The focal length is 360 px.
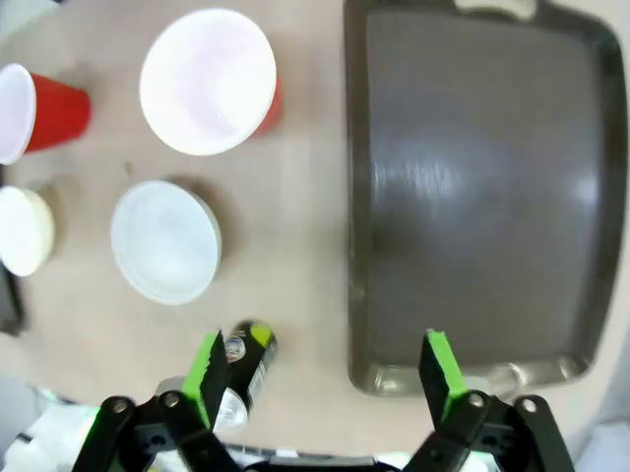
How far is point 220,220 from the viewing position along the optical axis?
34.4cm

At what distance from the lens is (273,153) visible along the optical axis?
321mm

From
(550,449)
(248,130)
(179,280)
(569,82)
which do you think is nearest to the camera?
(550,449)

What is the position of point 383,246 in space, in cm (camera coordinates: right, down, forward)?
(5.9, 0.2, 32.7)

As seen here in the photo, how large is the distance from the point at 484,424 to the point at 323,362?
11.66 inches

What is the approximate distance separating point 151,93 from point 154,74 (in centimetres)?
1.5

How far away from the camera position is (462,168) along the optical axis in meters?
0.301

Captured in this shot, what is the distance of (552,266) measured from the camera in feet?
1.021

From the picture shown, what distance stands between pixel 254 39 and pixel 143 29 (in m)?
0.199

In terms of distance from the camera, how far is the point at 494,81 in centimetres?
27.7

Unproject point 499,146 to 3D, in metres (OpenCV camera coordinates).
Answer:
(0.165, -0.090, 0.291)

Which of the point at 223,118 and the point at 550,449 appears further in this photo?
the point at 223,118

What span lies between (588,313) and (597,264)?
0.058m

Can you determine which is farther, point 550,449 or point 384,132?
point 384,132

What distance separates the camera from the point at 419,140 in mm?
300

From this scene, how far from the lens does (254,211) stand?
336mm

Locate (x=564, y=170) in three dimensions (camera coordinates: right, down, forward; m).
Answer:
(0.238, -0.071, 0.287)

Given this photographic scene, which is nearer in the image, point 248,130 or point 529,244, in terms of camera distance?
point 248,130

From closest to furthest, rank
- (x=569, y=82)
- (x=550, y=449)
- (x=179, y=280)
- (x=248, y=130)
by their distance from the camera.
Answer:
(x=550, y=449) → (x=248, y=130) → (x=569, y=82) → (x=179, y=280)

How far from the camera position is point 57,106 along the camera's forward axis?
0.855 feet

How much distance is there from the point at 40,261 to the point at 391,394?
1.434 ft

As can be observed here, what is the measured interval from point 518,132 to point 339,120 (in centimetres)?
16.8

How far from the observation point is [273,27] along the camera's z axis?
29.0cm
